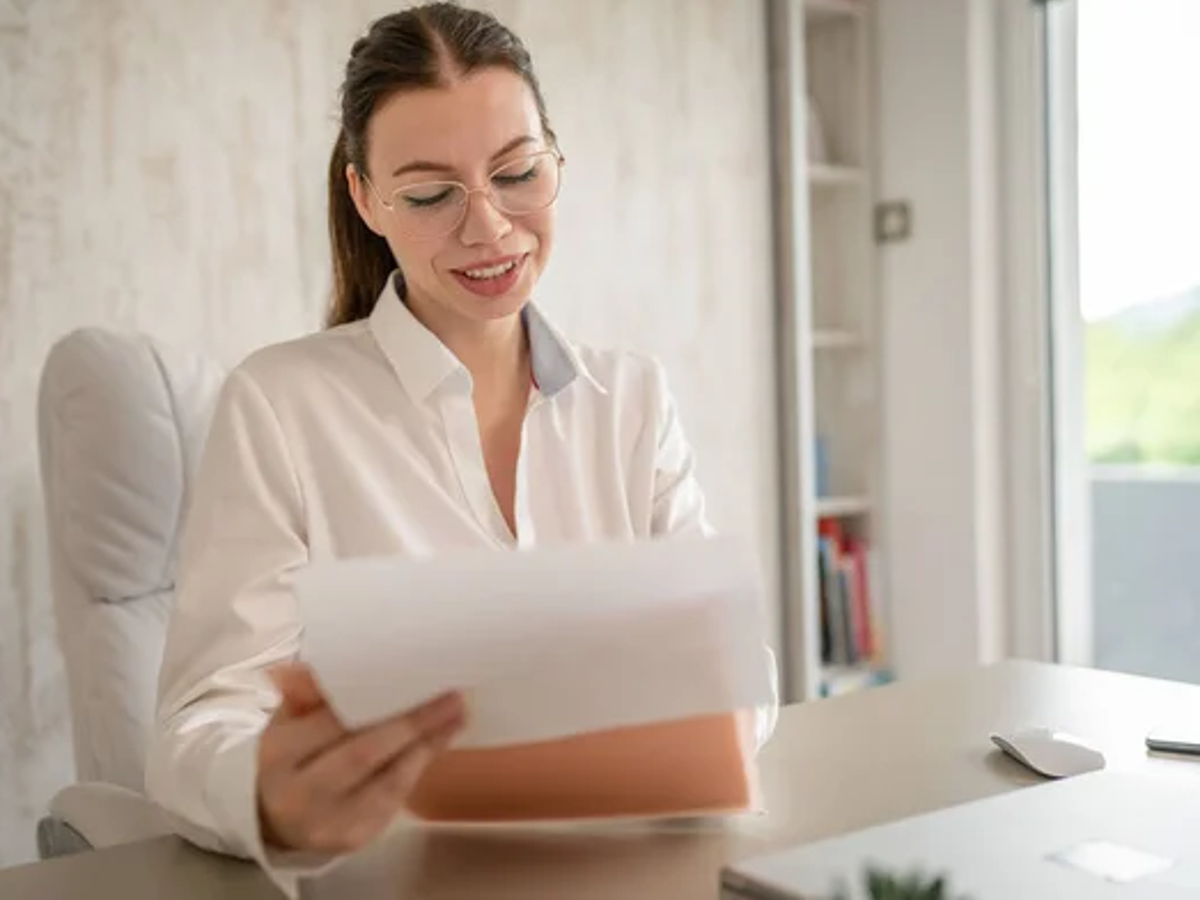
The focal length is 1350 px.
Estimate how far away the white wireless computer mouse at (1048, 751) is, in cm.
101.9
